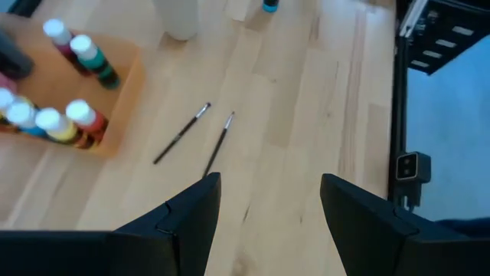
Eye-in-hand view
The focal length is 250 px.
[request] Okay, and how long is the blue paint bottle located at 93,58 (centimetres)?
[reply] 9.9 cm.
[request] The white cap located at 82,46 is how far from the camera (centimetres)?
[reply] 34.3 cm.
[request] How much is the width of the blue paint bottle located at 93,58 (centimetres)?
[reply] 3.1 cm.
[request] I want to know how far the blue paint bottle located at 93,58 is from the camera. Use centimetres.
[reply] 36.0 cm.
